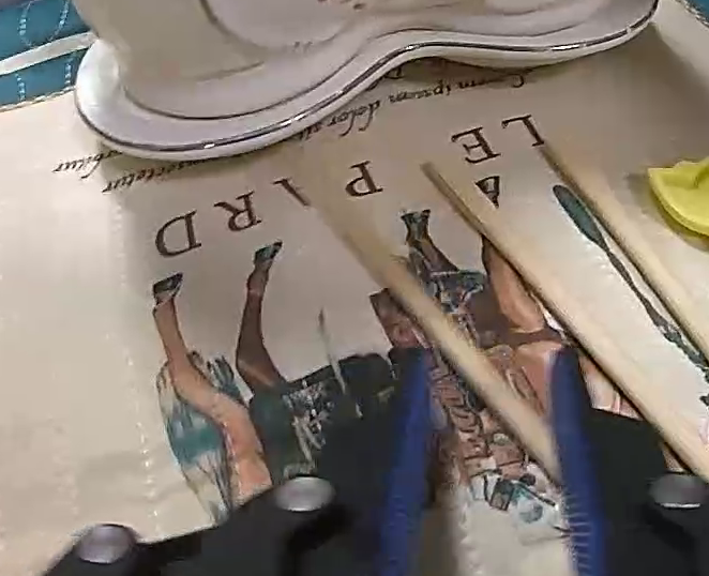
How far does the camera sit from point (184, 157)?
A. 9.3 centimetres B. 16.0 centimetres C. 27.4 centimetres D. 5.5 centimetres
B
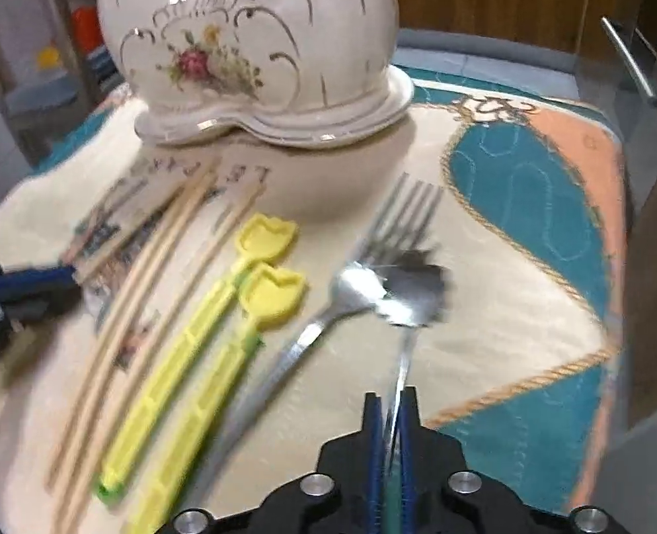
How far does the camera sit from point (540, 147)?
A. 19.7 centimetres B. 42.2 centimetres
A
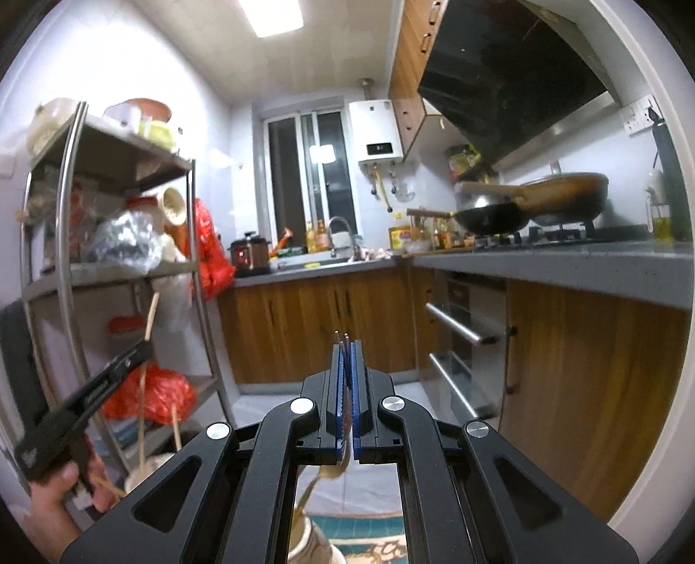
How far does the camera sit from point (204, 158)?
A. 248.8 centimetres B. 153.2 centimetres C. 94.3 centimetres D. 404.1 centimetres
B
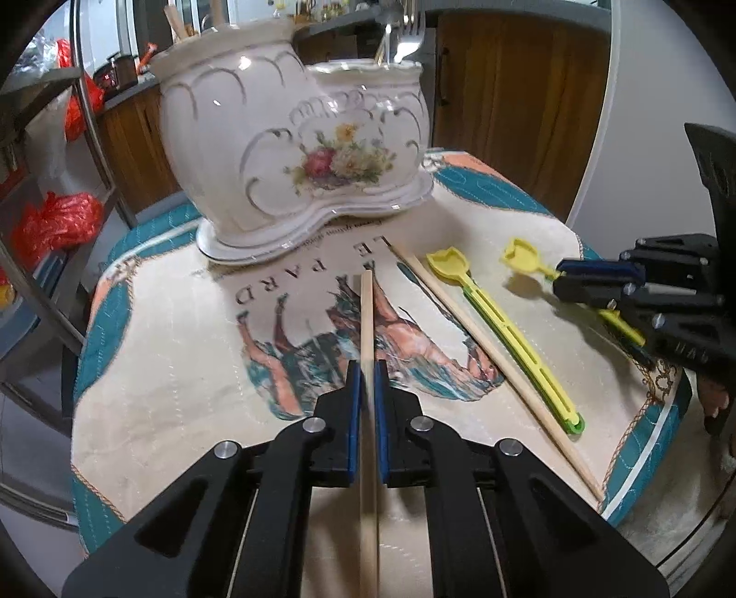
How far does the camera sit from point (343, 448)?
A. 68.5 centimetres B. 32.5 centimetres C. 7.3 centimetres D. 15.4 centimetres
C
